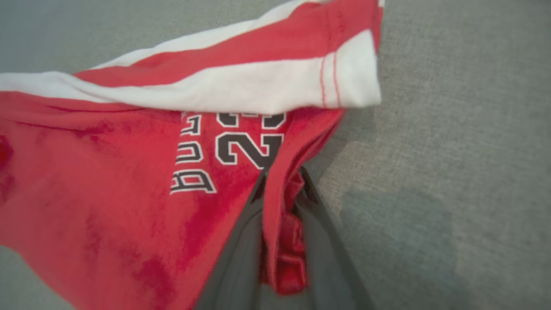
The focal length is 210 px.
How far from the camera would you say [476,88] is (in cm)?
9.1

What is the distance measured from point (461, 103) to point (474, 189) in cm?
3.8

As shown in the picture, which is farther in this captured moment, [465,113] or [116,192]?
[116,192]

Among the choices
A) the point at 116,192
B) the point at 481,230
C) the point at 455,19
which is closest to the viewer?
the point at 481,230

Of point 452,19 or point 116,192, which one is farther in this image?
point 116,192

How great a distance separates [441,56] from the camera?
0.100 metres

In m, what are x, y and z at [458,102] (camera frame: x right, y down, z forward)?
(0.081, -0.023, 0.091)

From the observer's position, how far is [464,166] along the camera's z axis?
0.083 meters

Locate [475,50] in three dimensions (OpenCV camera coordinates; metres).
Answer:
(0.097, -0.051, 0.098)

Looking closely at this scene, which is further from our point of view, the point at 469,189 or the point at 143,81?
the point at 143,81

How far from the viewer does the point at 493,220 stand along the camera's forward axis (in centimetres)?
7.7

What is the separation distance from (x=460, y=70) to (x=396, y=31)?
0.125 feet

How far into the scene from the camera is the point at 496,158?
81 millimetres

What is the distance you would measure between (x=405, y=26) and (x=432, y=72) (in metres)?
0.033

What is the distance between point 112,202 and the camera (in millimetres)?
140

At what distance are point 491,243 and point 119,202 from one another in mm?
196

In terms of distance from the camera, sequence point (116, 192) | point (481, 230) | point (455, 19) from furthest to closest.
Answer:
point (116, 192) > point (455, 19) > point (481, 230)

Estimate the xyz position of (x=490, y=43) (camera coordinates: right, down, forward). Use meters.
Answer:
(0.106, -0.054, 0.097)

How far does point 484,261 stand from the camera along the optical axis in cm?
7.4

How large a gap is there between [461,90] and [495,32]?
43 millimetres

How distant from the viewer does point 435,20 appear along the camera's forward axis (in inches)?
4.30

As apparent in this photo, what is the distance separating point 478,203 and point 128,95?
0.206m

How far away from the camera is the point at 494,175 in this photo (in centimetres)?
8.0
